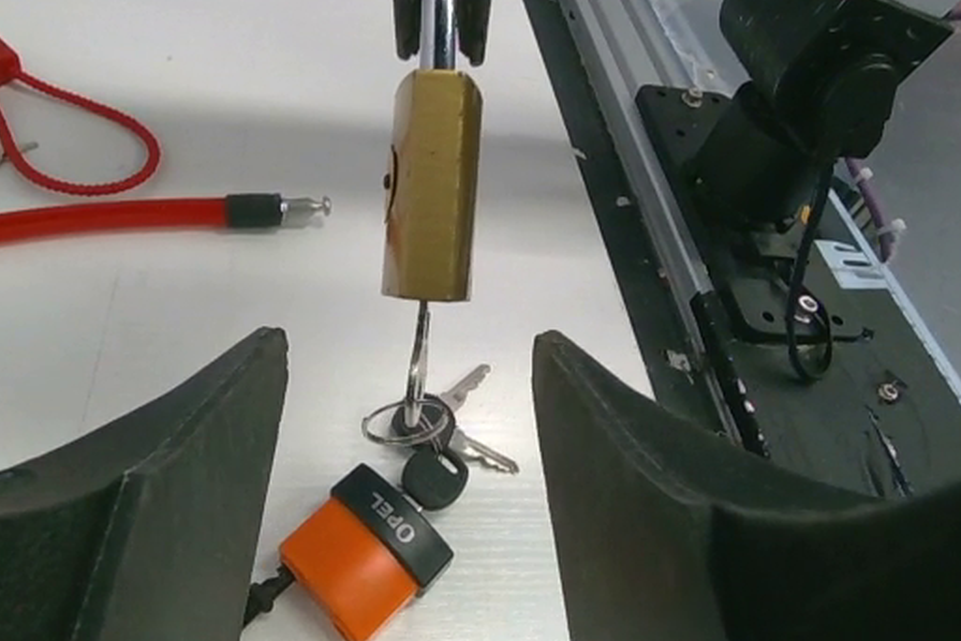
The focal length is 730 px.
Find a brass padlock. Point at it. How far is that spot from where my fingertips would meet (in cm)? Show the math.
Where the fingertips would meet: pixel (405, 344), depth ≈ 14.9 cm
Brass padlock: pixel (439, 102), depth ≈ 12.1 cm
Ahead = object depth - fingertip depth = 12.1 - 14.9 = -2.8 cm
Right of the fingertips ≈ 0.6 cm
Down from the fingertips ≈ -4.4 cm
Distance = sqrt(ahead^2 + right^2 + down^2) = sqrt((-2.8)^2 + 0.6^2 + (-4.4)^2) = 5.2 cm
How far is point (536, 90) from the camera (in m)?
0.47
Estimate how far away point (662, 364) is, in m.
0.36
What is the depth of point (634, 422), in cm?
9.4
